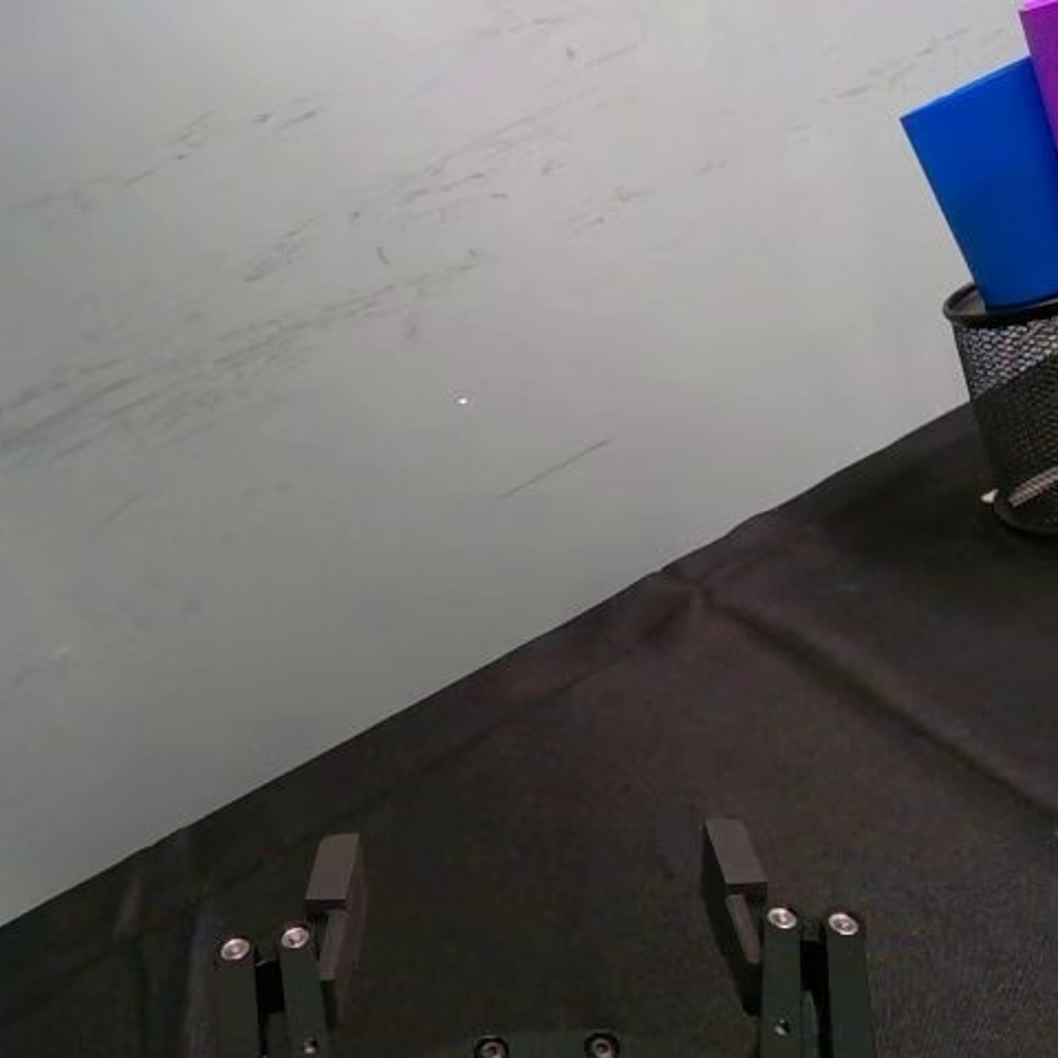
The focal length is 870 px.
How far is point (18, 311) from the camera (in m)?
0.568
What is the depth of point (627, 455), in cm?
75.8
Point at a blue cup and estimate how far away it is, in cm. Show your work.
Pixel: (1006, 181)
Edge pixels: (963, 85), (1048, 298)
Apparent size = sqrt((1048 - 963)^2 + (298 - 85)^2) = 229 px
Real size ≈ 8.2 cm
Distance = focal length * real size / apparent size = 870 * 8.2 / 229 = 31.2 cm
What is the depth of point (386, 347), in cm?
65.8
